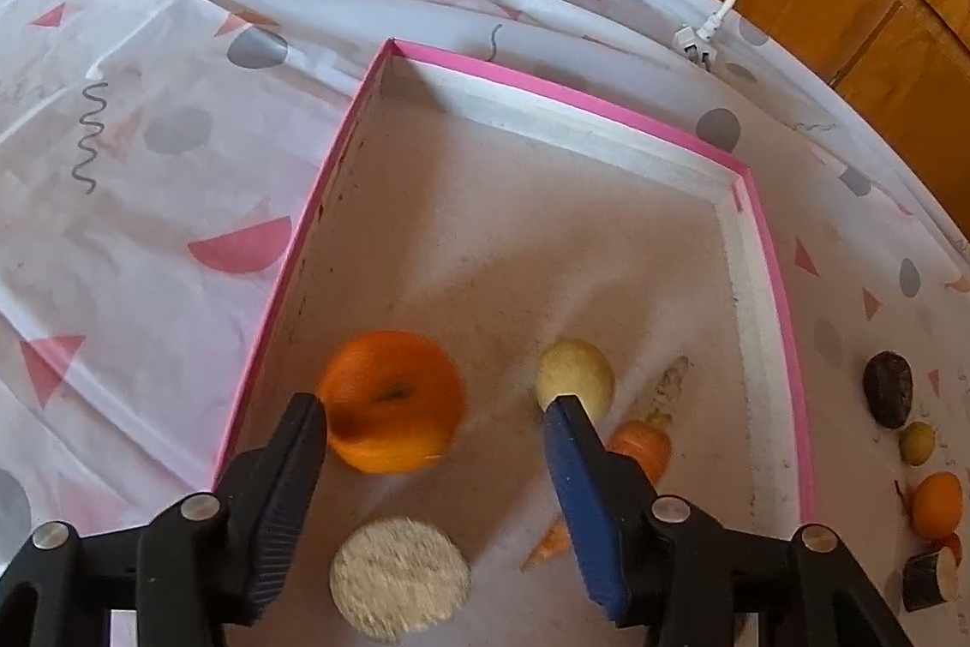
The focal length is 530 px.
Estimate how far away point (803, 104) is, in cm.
35.0
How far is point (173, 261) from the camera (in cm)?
16.8
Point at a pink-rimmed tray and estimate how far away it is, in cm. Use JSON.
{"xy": [487, 209], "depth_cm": 20.7}
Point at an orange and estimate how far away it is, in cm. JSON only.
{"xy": [392, 395], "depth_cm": 12.4}
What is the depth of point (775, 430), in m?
0.165
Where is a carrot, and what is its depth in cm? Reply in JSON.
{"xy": [639, 441], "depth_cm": 14.8}
